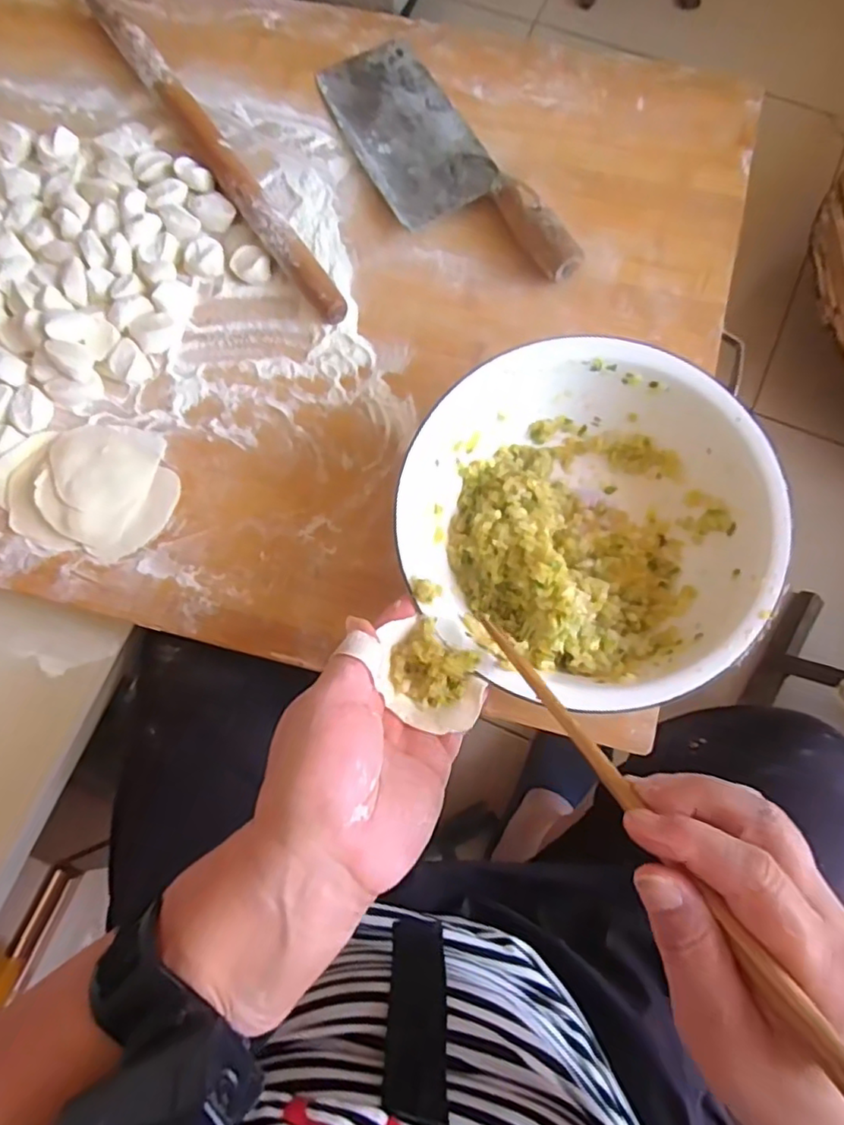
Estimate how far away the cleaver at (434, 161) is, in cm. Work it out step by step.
Edge pixels: (354, 56), (552, 280)
Physical span ≈ 23.6 cm
Span in the image = √((552 - 354)² + (280 - 56)²) = 299 px
Focal length ≈ 610 px
Distance = focal length · physical span / span in the image = 610 · 23.6 / 299 = 48.1 cm
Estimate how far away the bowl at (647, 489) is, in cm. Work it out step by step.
Edge pixels: (393, 524), (792, 524)
Physical span ≈ 25.6 cm
Span in the image = 792 - 393 = 399 px
Distance = focal length · physical span / span in the image = 610 · 25.6 / 399 = 39.1 cm
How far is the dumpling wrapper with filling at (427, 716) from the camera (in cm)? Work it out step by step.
Edge pixels: (377, 631), (473, 726)
Physical span ≈ 7.4 cm
Span in the image = √((473 - 377)² + (726 - 631)²) = 135 px
Distance = focal length · physical span / span in the image = 610 · 7.4 / 135 = 33.4 cm
